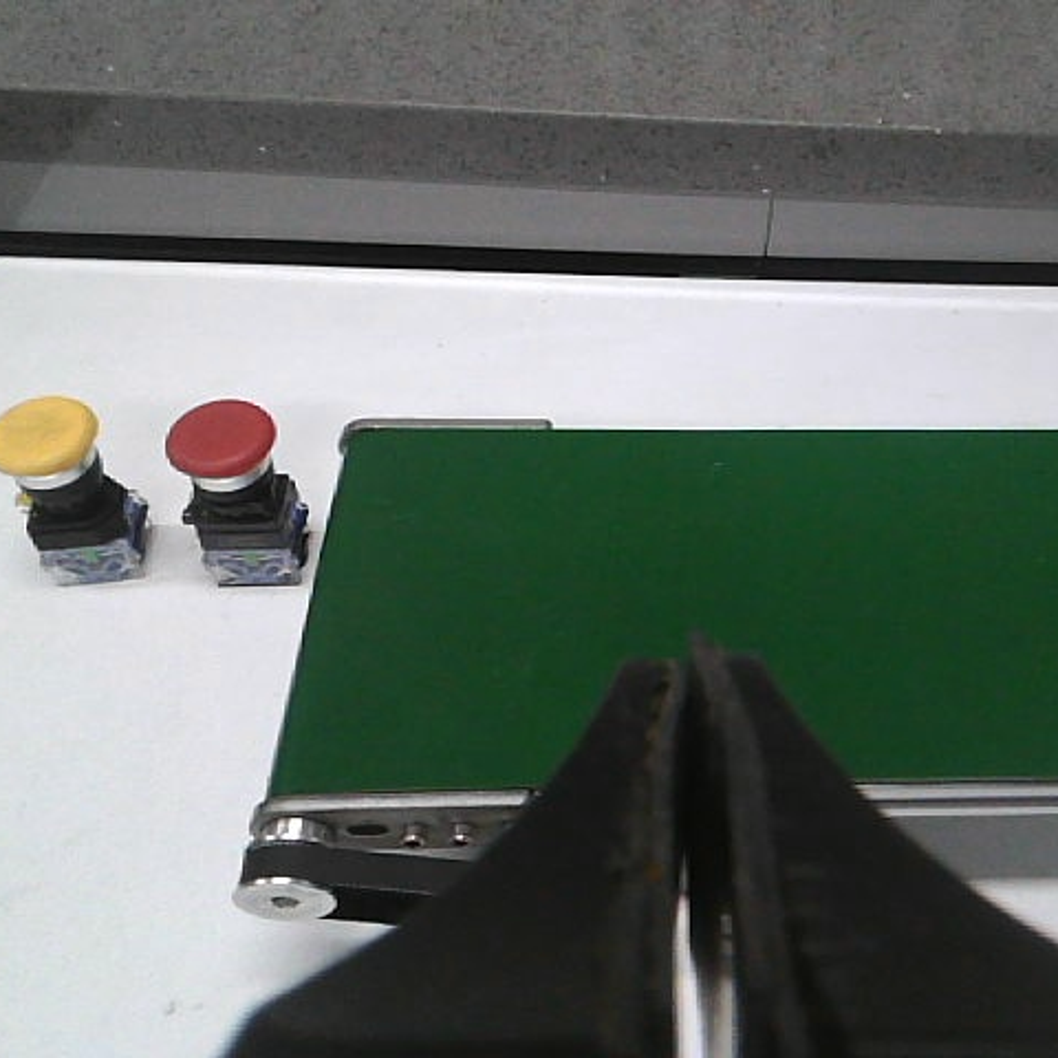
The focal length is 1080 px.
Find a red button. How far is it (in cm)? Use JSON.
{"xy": [221, 439], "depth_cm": 40.1}
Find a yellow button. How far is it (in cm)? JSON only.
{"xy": [40, 439], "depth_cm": 39.5}
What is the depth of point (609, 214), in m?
0.578
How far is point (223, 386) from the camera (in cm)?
52.4
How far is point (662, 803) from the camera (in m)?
0.085
